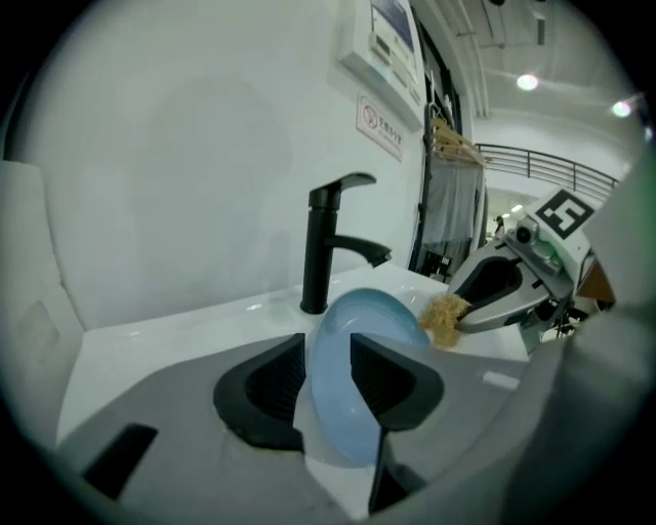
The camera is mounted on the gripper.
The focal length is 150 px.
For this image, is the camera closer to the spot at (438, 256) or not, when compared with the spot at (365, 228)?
no
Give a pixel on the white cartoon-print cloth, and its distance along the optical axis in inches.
can't see any white cartoon-print cloth
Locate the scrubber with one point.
(442, 318)
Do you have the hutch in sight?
no
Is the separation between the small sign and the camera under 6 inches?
no
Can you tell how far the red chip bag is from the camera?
not visible
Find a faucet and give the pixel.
(329, 247)
